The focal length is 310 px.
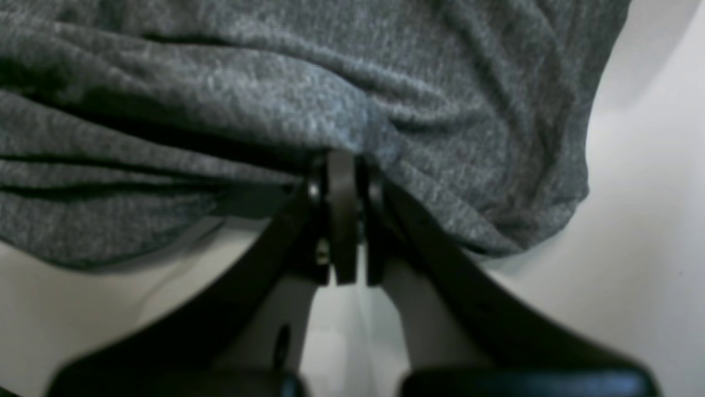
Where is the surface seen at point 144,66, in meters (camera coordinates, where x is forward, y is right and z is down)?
(0.114, -0.075, -0.048)

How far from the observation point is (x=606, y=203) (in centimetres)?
20.7

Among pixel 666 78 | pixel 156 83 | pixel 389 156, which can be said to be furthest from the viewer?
pixel 666 78

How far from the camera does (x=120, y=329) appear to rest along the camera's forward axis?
0.458ft

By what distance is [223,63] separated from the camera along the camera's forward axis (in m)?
0.12

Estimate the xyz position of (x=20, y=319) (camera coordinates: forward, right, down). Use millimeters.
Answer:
(130, -138, 50)

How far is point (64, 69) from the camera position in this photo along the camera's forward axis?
0.368ft

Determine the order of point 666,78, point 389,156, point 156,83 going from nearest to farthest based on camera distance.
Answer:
point 156,83 → point 389,156 → point 666,78

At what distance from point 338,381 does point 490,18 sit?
8.37 inches

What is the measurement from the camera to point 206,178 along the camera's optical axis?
0.421 feet

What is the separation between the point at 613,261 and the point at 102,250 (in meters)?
0.30

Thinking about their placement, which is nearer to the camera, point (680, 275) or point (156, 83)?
point (156, 83)

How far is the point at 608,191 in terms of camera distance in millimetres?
207

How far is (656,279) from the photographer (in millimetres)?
227

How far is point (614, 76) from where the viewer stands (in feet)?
0.66

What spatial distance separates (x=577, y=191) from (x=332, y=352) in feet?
0.52

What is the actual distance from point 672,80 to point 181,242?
33.0cm

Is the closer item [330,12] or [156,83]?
[156,83]

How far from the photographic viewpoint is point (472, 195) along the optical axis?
17.1 centimetres

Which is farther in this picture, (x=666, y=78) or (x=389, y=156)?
(x=666, y=78)

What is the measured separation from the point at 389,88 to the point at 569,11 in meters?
0.12

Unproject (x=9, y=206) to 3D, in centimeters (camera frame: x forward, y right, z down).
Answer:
(12.7, -14.0, 0.3)

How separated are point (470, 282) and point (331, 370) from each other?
133 mm
